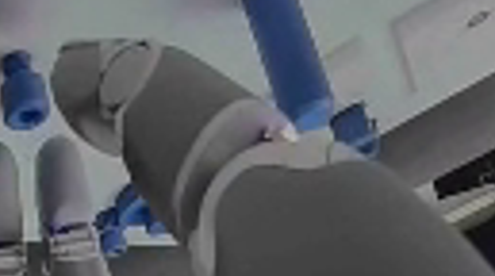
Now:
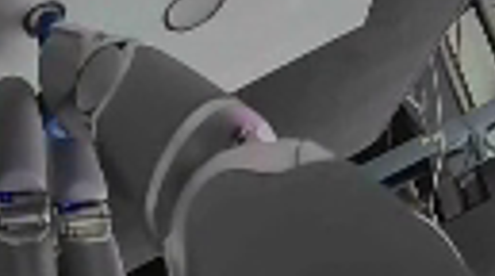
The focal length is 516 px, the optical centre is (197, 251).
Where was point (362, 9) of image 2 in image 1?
out of view
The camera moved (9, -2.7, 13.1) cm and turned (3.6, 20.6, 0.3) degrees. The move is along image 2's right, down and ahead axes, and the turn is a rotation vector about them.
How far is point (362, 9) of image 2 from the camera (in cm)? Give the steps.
In image 1: out of view, so can't triangulate
Estimated depth: about 23.7 cm
